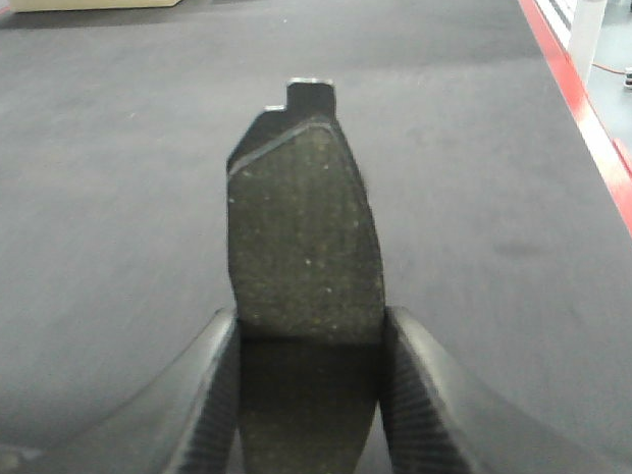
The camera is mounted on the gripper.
Question: In terms of distance from the camera, does the surface at <369, 273> exceed the surface at <512, 271>?
Answer: No.

Question: Do you think the surface at <193, 355> or the surface at <219, 137> is closer to the camera?
Answer: The surface at <193, 355>.

Question: Measure how far the surface at <369, 273> and the surface at <92, 209> are from each other.
Answer: ~0.536m.

